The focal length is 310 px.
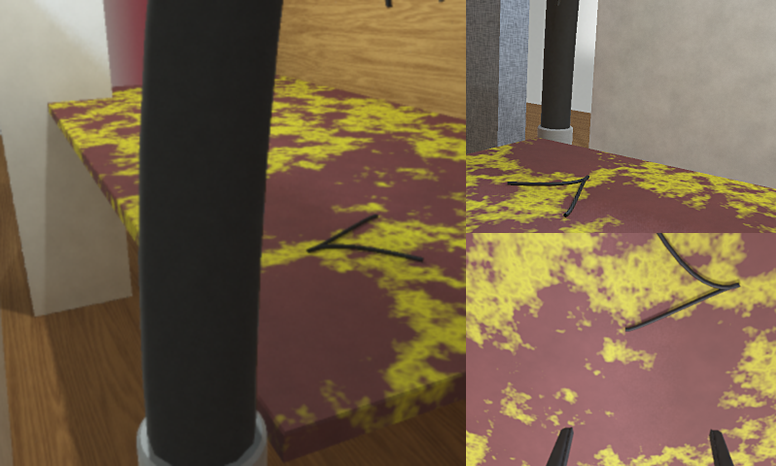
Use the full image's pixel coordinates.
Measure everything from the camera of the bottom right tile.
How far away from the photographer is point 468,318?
46.2 cm

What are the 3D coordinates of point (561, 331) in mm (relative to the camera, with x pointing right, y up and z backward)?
(-83, 26, -451)

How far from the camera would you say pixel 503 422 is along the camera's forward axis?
1.861 feet

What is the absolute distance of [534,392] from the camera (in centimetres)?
52.0

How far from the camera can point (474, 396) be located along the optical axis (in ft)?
1.780

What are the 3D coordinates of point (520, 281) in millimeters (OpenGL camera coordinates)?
(-130, 89, -420)

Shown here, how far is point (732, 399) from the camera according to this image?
473 millimetres

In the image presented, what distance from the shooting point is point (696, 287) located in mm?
390

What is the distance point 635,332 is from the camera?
43.6cm

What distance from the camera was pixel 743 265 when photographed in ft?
1.202

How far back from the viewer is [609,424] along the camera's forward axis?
0.536 m
